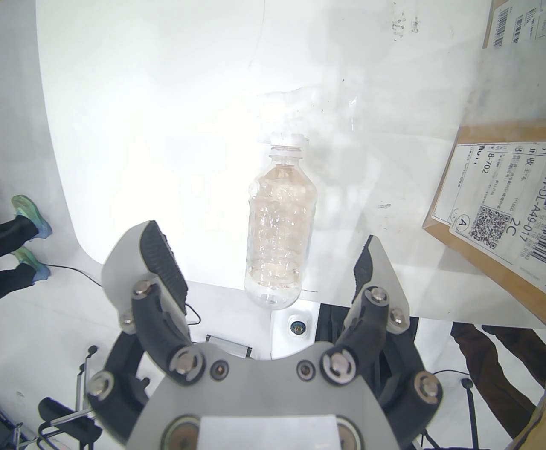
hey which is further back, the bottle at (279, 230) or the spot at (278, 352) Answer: The spot at (278, 352)
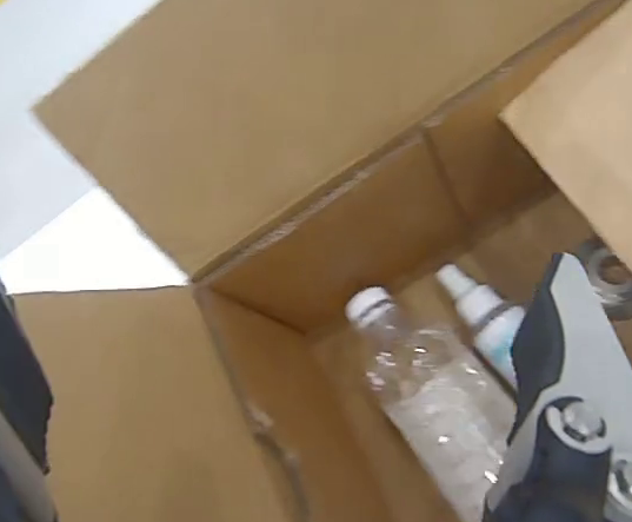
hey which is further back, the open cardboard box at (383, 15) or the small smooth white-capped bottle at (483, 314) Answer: The small smooth white-capped bottle
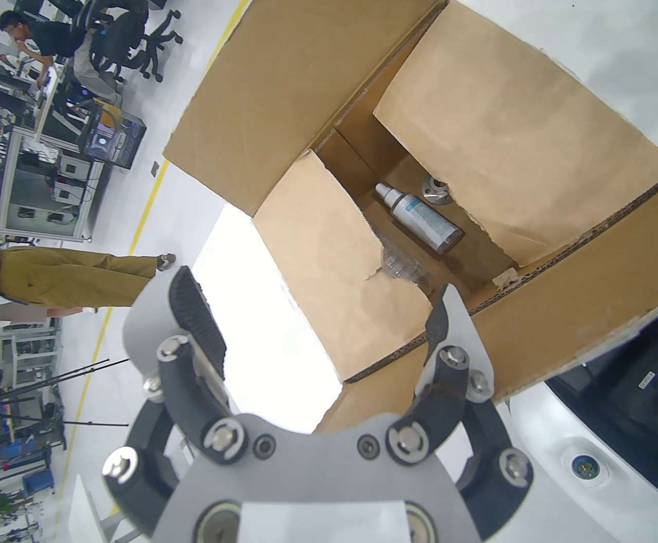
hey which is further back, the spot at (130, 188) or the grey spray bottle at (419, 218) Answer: The spot at (130, 188)
